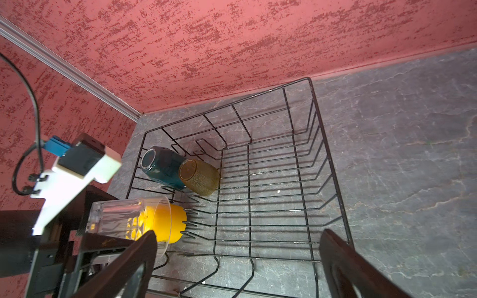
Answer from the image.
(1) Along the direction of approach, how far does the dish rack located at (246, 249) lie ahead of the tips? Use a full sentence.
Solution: Looking down the gripper's axis, the fingertips are behind the dish rack located at (246, 249) by 0.158 meters.
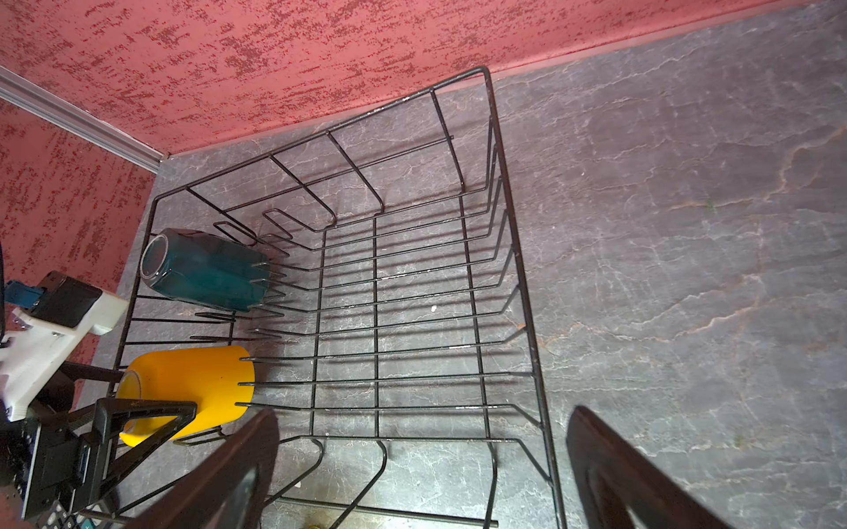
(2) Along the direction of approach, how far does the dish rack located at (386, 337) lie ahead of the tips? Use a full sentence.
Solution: Looking down the gripper's axis, the fingertips are behind the dish rack located at (386, 337) by 0.208 meters.
